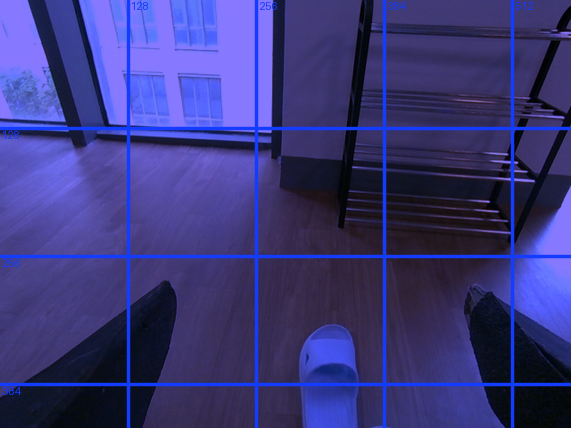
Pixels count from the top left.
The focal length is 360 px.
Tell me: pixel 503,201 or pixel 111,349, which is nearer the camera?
Pixel 111,349.
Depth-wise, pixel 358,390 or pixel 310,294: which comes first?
Pixel 358,390.
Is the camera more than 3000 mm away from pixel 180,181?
No.
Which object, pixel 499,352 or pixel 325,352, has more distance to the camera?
Pixel 325,352.
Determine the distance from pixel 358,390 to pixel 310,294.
234 mm.
